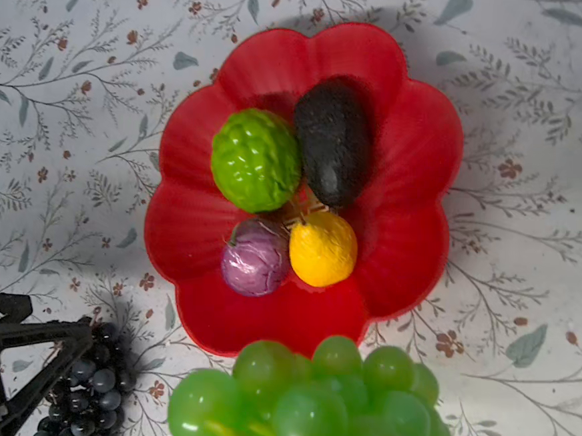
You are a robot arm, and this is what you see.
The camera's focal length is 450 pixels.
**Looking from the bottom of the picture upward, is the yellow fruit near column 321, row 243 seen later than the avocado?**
No.

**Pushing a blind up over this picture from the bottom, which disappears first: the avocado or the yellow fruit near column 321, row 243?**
The yellow fruit.

